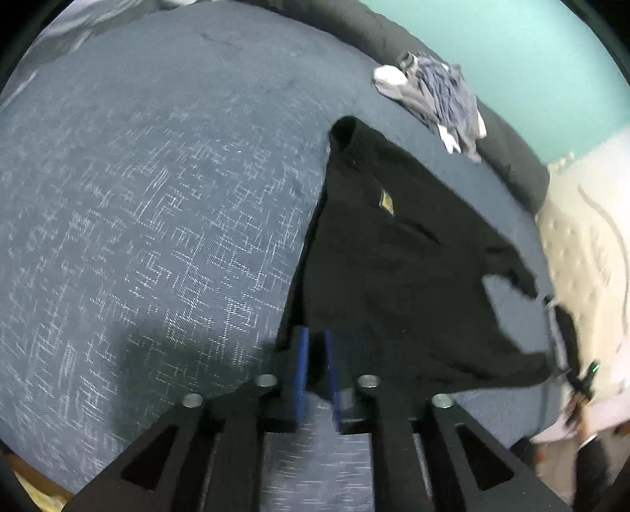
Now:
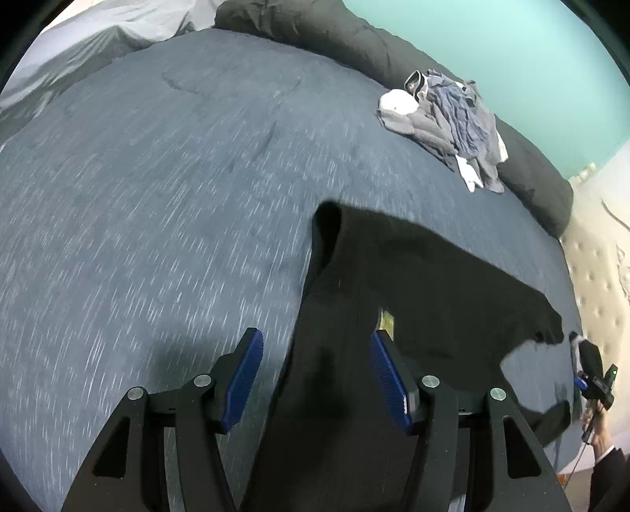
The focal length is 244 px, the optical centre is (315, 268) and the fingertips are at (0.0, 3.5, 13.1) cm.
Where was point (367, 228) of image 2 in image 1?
[371, 136]
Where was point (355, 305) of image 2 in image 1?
[364, 182]
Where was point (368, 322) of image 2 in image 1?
[375, 194]
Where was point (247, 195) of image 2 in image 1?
[282, 108]
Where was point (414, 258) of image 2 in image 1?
[406, 171]
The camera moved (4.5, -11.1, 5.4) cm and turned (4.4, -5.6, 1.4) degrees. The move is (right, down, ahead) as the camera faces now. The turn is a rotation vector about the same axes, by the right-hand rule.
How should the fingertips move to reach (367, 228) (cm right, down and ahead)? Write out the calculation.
Match in image 1: (371, 136)
Lens distortion: too large to triangulate
Depth by eye ≈ 22.4 cm
Right of the camera ≈ 4.9 cm
Down from the camera ≈ -3.8 cm
From the fingertips = (right, down, depth) - fingertips = (4.9, -3.8, 22.4) - (0.0, 3.5, 13.1) = (4.9, -7.3, 9.3) cm
Would the fingertips close on that exact spot? no
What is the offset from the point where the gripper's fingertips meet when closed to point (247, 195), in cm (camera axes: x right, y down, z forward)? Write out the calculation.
Match in image 1: (282, 108)
Lens distortion: too large to triangulate
Depth by eye ≈ 22.5 cm
Right of the camera ≈ -6.7 cm
Down from the camera ≈ -7.2 cm
From the fingertips = (right, down, depth) - fingertips = (-6.7, -7.2, 22.5) - (0.0, 3.5, 13.1) = (-6.7, -10.7, 9.4) cm
Would the fingertips close on that exact spot? no
